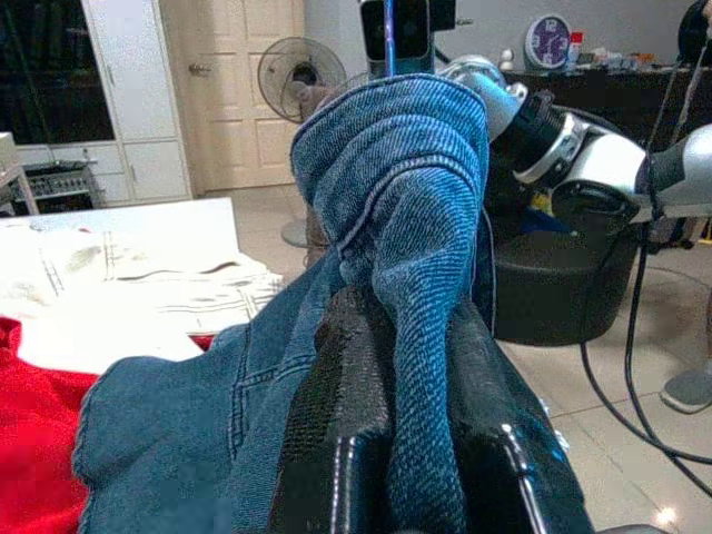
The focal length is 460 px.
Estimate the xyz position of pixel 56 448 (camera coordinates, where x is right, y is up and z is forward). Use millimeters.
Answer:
(-233, -141, 346)

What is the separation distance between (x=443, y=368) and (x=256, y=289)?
542 mm

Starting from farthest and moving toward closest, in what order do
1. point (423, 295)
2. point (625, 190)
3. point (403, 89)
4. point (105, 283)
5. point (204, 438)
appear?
point (105, 283) > point (625, 190) > point (204, 438) > point (403, 89) > point (423, 295)

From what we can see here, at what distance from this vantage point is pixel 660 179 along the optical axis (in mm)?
326

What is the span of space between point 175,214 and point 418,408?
971mm

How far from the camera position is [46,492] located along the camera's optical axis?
0.326 m

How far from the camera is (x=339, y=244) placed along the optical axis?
0.325 feet

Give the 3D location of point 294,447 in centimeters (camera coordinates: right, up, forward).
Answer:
(-0.8, -2.4, 5.9)

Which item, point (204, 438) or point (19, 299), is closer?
point (204, 438)

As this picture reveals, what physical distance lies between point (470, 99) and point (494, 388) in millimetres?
68

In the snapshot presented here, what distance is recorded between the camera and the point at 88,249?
0.603m

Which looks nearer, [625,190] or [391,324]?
[391,324]

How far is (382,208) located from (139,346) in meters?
0.434

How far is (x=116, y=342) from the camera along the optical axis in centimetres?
44.9

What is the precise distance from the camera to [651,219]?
13.81 inches

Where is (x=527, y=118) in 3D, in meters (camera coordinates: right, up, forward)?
(0.136, 0.119, 0.357)

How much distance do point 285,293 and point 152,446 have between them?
0.258 feet

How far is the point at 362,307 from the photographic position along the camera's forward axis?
74 mm

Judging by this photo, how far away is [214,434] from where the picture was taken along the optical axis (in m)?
0.160

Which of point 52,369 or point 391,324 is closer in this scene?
point 391,324

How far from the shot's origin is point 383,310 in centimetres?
7.2

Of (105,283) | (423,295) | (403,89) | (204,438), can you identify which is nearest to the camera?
(423,295)

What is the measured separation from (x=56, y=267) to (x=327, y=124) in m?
0.608
